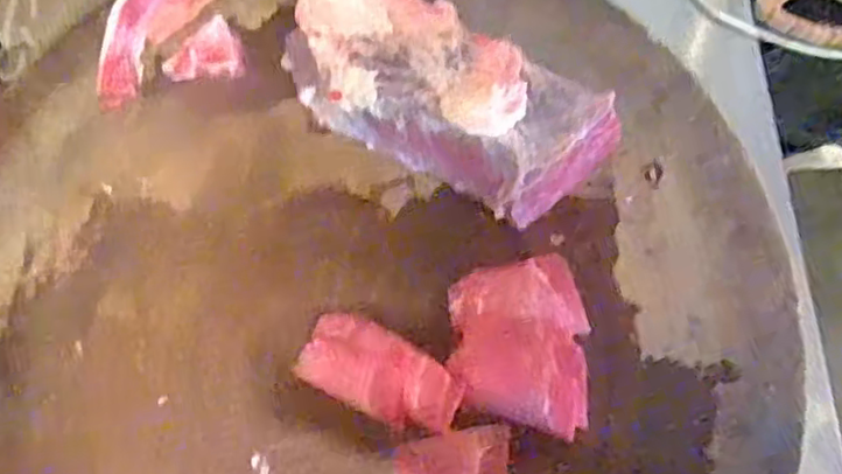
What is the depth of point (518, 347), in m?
0.356
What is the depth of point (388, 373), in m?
0.350
